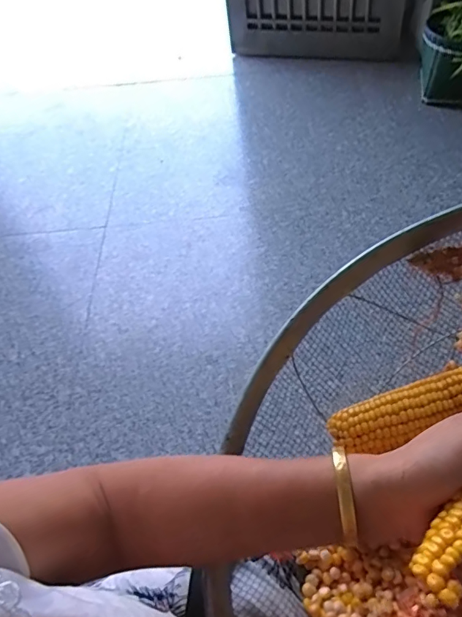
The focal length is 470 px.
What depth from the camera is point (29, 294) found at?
1.11 m

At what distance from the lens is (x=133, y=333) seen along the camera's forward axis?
102.3 centimetres

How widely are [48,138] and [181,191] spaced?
47.3 cm

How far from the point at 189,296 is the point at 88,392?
0.29m

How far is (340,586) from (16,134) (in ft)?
4.95

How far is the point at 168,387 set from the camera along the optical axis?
918mm

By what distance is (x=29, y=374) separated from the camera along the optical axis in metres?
0.97

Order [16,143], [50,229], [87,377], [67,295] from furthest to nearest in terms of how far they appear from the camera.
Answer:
1. [16,143]
2. [50,229]
3. [67,295]
4. [87,377]

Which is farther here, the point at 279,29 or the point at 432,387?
the point at 279,29

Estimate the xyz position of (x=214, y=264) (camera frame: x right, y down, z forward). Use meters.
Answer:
(-0.033, -0.096, 1.126)

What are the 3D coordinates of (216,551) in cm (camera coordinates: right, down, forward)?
(-0.9, 16.3, 30.1)

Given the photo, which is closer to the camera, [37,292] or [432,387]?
[432,387]

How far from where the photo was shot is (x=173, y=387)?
36.07 inches

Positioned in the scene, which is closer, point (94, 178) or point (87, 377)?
point (87, 377)

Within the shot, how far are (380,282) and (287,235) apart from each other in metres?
0.77

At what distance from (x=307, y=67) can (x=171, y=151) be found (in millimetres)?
616

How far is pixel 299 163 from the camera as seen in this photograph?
132.2 cm

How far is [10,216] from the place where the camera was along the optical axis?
1295 millimetres

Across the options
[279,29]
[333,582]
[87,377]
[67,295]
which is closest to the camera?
[333,582]

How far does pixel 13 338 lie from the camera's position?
103.2cm

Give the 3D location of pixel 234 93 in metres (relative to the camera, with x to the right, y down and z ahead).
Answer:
(0.023, -0.672, 1.575)

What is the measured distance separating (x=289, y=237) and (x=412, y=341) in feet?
2.48

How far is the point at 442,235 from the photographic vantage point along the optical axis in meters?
0.39
